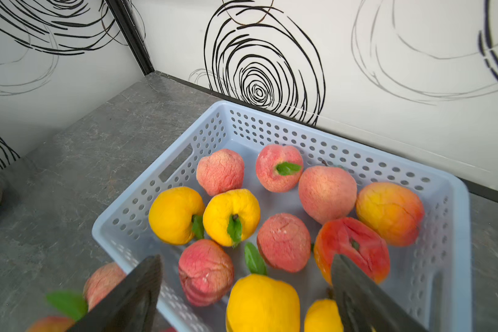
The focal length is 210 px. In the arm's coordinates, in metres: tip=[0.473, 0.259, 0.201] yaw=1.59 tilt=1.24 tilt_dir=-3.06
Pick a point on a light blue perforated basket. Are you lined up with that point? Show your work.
Light blue perforated basket: pixel (277, 130)
Going straight down, the gripper lands at: (267, 308)
Offset right in the image ≈ 0.027 m
Offset up in the image ≈ 0.215 m
Image right, in the arm's axes = (cos(yaw), sin(yaw)) = (cos(1.59), sin(1.59)) = (-0.019, 1.000)
Image up, in the arm's axes = (-sin(yaw), cos(yaw)) = (-1.000, -0.019)
Move = offset right × image right + offset up × image up = 0.027 × (-0.019, 1.000) + 0.215 × (-1.000, -0.019) = (-0.216, 0.023) m
Goal = tip + move = (0.473, 0.259) + (-0.216, 0.023) = (0.257, 0.282) m
Distance to move = √((-0.216)² + 0.023²) = 0.217 m
Lined up (within 0.02 m)? 0.217 ≥ 0.02, so no
